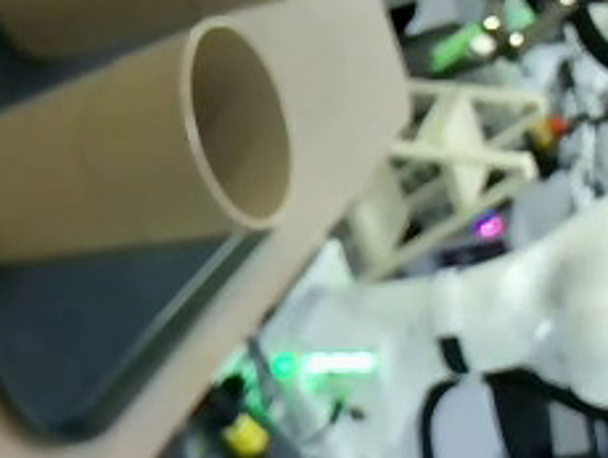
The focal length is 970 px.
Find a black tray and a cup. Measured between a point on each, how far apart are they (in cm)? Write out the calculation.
Black tray: pixel (72, 334), depth ≈ 50.8 cm
Cup: pixel (165, 144), depth ≈ 35.3 cm
Gap in the image plane ≈ 11.5 cm
Depth gap = 50.8 − 35.3 = 15.5 cm
Distance = √(gap in the image plane² + depth gap²) = √(11.5² + 15.5²) = 19.3 cm
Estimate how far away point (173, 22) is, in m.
0.476
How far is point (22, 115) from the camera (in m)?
0.403
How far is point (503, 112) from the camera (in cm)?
227.0
